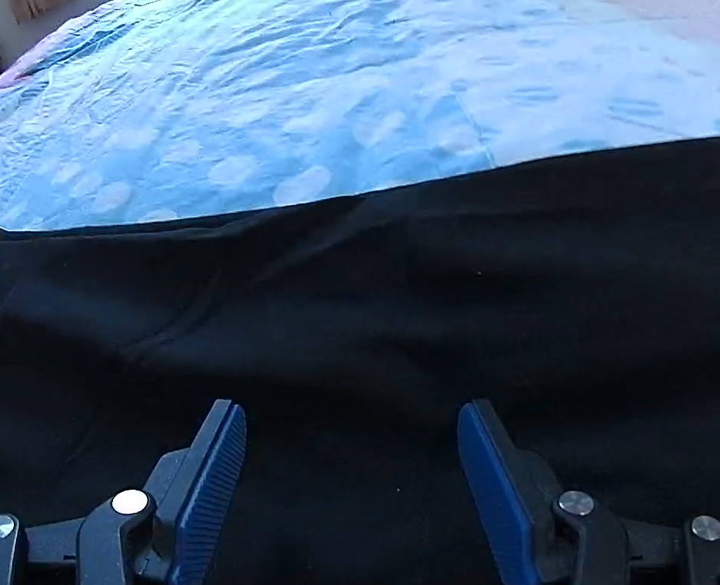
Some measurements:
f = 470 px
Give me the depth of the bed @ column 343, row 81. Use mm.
321
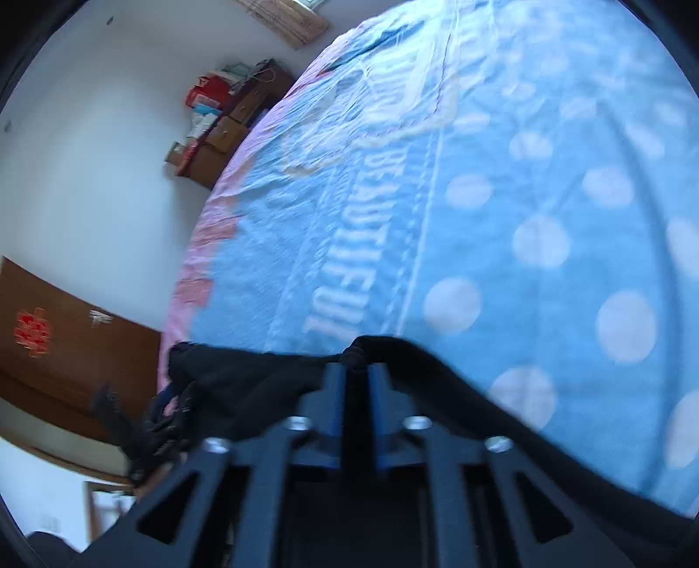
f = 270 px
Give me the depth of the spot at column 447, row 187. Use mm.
154
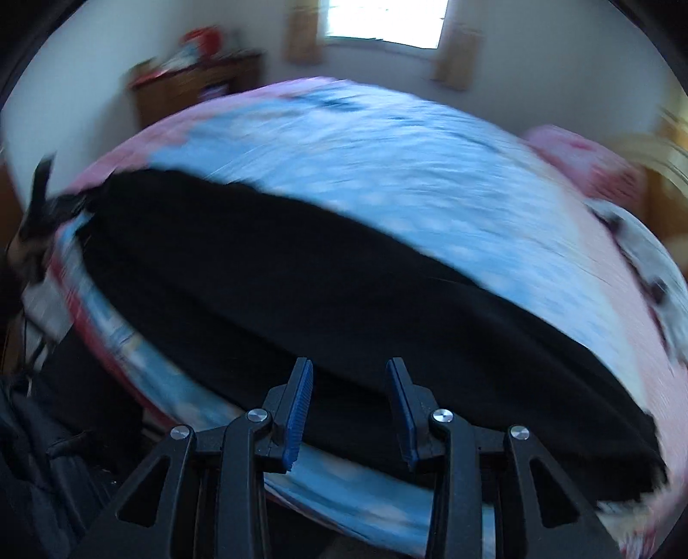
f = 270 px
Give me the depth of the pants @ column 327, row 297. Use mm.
236
